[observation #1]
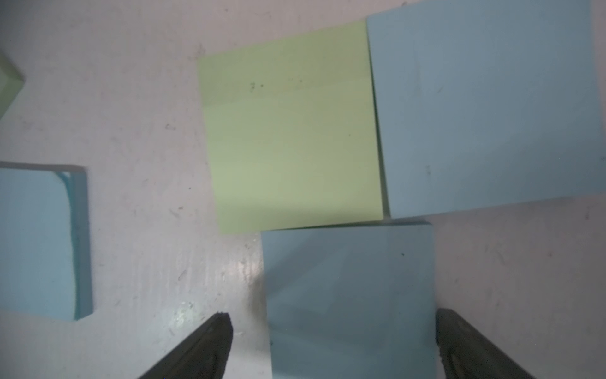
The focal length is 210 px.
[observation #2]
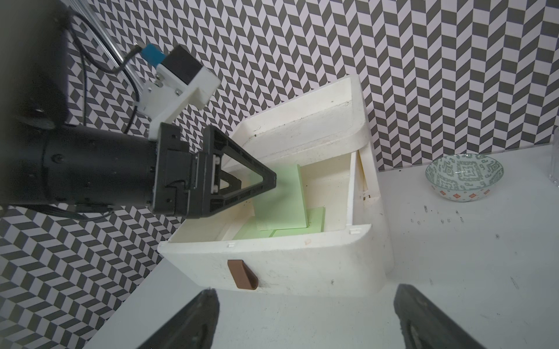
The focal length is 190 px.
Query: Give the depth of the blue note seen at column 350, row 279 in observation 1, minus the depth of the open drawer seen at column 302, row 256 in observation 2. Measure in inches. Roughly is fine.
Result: -3 inches
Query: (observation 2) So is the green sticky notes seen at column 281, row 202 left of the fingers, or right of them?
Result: Left
